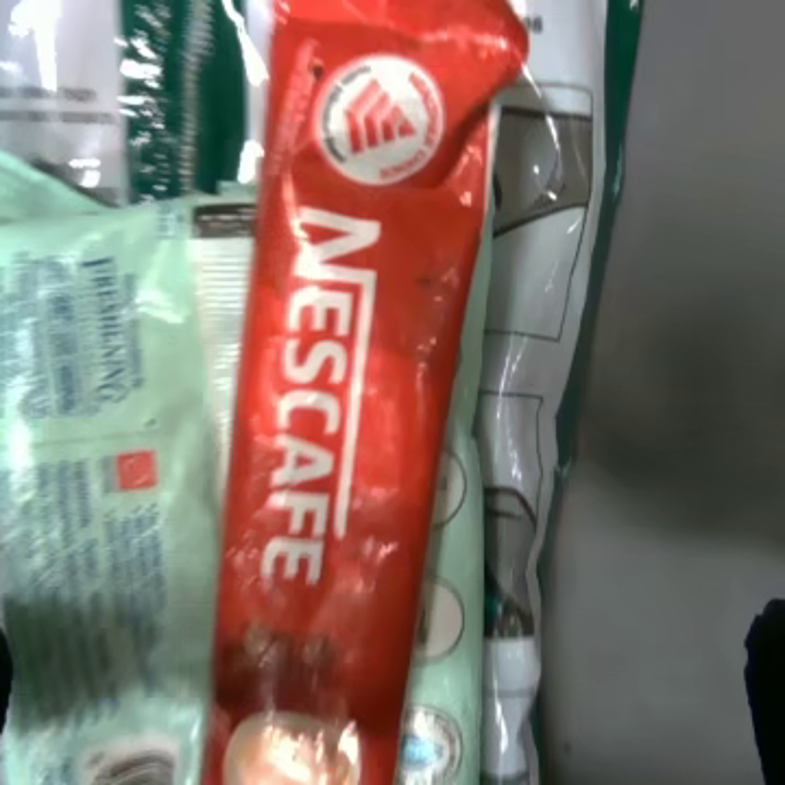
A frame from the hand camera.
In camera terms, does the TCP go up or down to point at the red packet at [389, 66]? Up
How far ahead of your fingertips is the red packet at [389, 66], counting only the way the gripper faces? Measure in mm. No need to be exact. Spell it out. Eighteen millimetres
